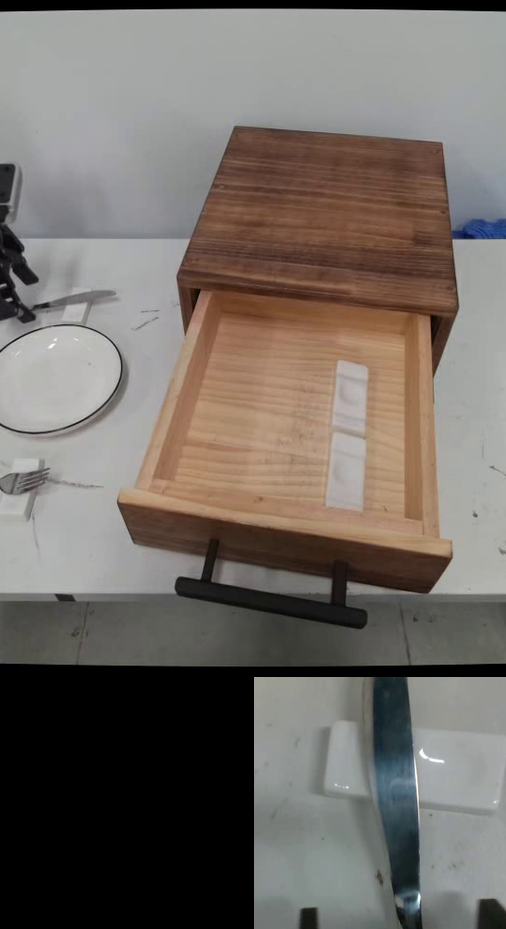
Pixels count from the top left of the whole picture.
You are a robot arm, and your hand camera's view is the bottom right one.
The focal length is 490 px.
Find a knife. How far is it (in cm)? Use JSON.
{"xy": [397, 795], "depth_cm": 20.6}
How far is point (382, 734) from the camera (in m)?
0.203
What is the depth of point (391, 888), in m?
0.224
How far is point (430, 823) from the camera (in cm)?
22.1
